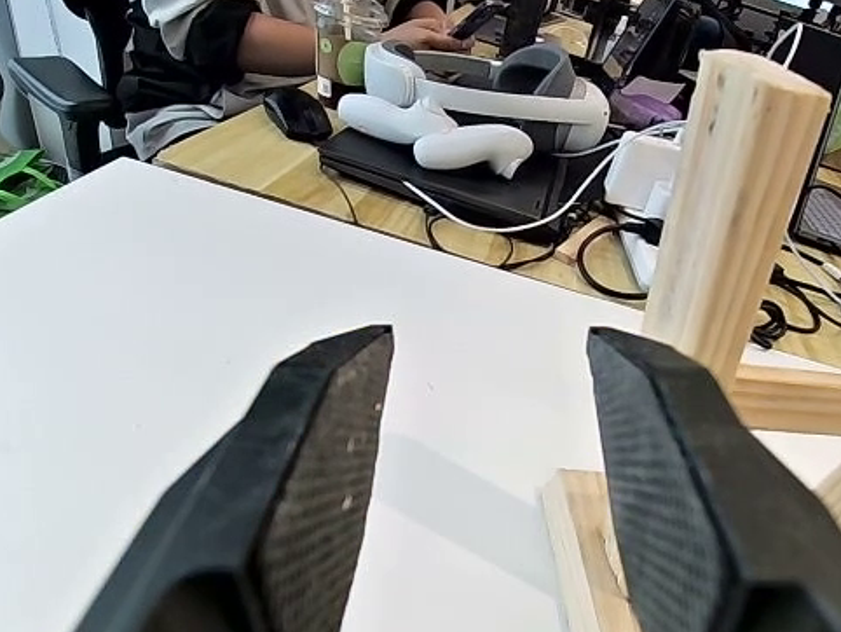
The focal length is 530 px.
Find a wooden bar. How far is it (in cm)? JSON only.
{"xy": [758, 116], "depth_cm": 12.8}
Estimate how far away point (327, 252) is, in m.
0.433
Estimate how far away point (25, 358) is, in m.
0.285
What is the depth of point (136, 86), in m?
0.907
